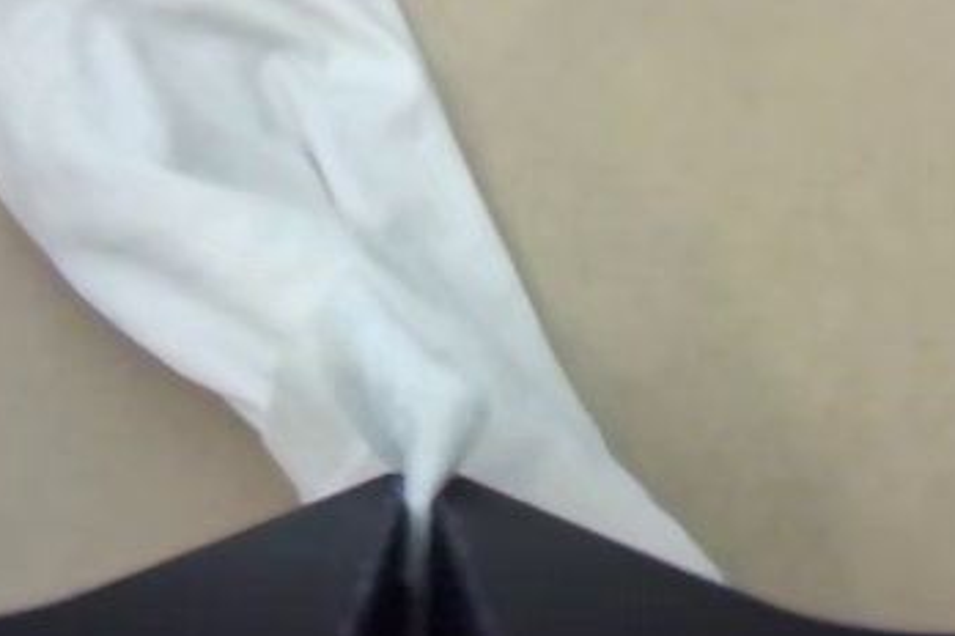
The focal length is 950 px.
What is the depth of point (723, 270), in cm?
27.4
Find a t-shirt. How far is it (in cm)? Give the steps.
Position in the image: (160, 34)
Endpoints: (88, 301), (443, 110)
Apparent size = √((443 - 88)² + (301 - 110)²) = 403 px
True size ≈ 10.8 cm
Distance = focal length × true size / apparent size = 950 × 10.8 / 403 = 25.5 cm
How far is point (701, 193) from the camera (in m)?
0.283
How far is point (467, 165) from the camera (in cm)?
27.4
